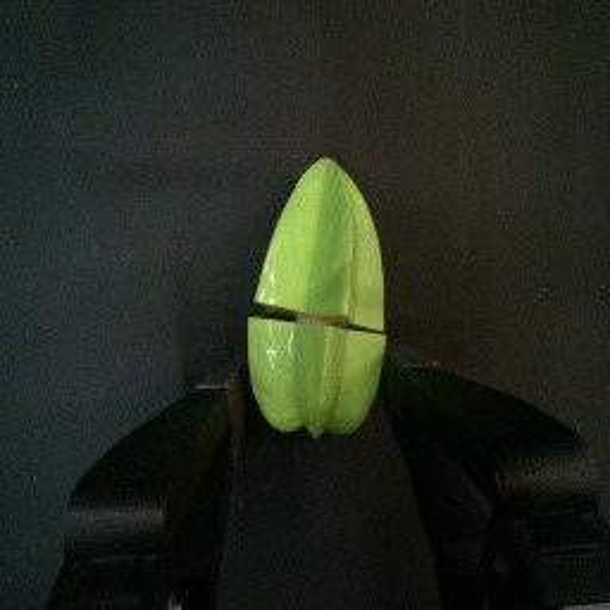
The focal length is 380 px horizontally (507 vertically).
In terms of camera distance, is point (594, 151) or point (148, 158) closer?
point (148, 158)

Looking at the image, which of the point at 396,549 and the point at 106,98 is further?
the point at 396,549

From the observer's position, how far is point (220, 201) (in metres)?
0.147

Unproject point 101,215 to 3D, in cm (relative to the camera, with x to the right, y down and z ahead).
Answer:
(-7.7, -2.6, 14.0)

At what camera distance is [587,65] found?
169 millimetres

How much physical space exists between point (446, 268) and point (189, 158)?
115mm

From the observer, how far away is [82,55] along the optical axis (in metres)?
0.132

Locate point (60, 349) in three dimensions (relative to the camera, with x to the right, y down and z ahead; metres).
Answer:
(-0.095, 0.012, 0.143)

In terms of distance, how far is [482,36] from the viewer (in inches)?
6.23

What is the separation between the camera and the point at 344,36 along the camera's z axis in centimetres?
14.8

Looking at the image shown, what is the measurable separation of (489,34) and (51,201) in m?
0.184

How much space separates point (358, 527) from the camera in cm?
17.4

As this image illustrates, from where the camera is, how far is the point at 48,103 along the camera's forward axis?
0.132 m

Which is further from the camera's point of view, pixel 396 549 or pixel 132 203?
pixel 396 549

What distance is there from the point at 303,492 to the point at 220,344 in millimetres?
62

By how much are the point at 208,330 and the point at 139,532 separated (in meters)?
0.087

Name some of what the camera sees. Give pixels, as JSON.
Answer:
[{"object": "starfruit", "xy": [322, 303]}]

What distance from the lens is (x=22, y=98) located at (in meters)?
0.131
